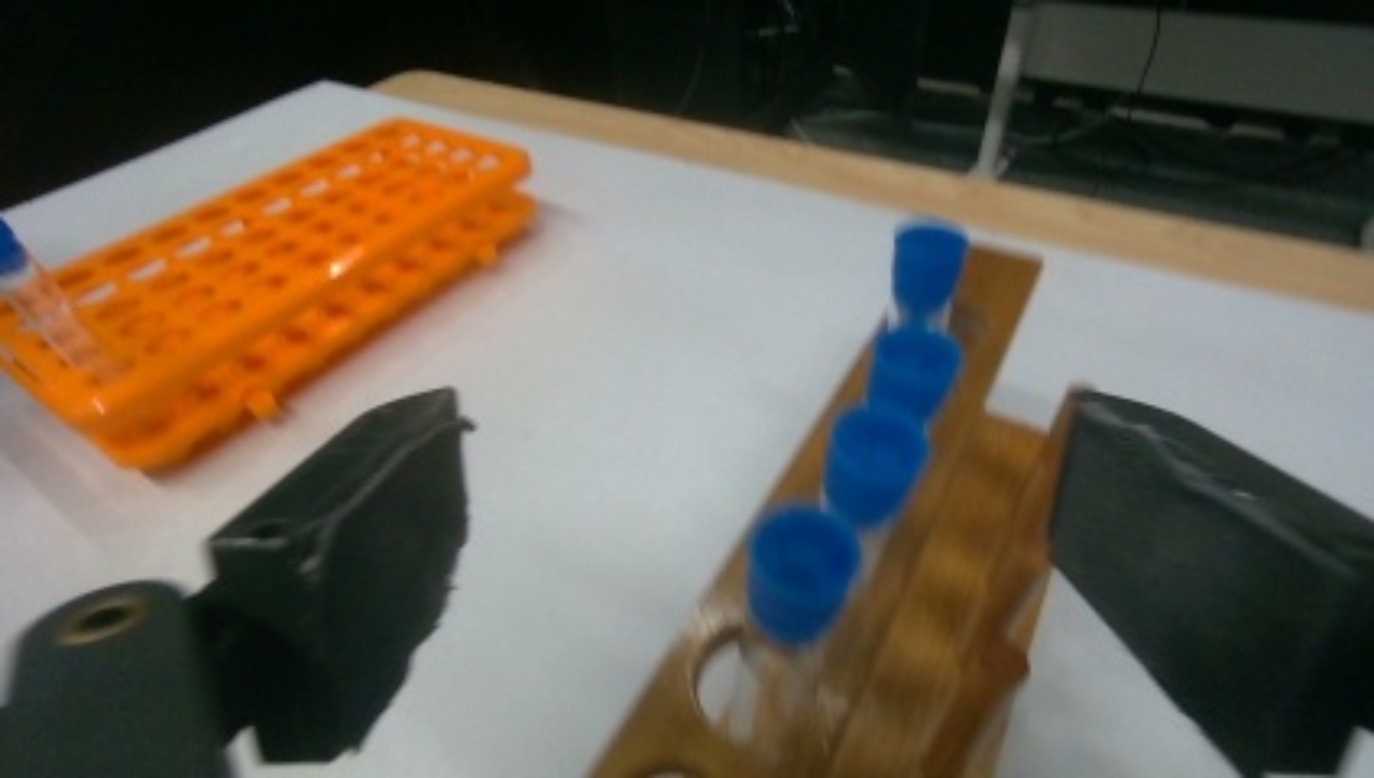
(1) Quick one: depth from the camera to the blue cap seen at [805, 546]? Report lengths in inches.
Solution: 4.2 inches.
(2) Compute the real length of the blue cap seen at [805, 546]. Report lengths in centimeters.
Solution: 2.1 centimeters.
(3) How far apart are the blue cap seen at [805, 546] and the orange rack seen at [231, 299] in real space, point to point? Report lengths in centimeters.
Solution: 29.8 centimeters.
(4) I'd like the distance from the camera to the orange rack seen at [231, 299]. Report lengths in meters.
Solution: 0.303 meters.
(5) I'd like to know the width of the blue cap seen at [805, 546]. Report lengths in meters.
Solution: 0.014 meters.
